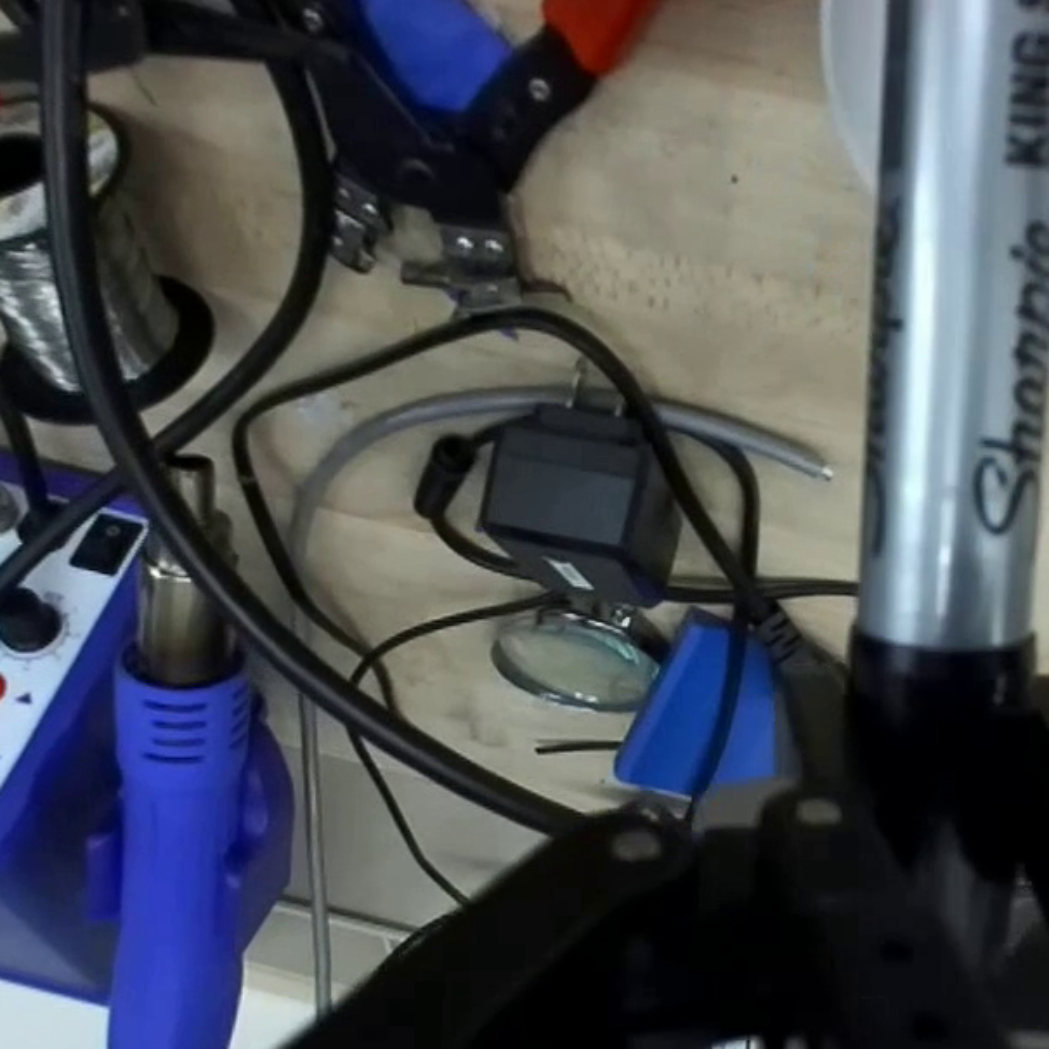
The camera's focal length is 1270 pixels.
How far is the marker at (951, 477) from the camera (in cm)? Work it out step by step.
Real size: about 2.0 cm
Edges: (867, 473), (1045, 483)
Apparent size = sqrt((1045 - 867)^2 + (483 - 473)^2) = 178 px
Depth = focal length * real size / apparent size = 1270 * 2.0 / 178 = 14.3 cm
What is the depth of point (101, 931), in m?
0.422
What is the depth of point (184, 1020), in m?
0.402
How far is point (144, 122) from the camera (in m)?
0.294
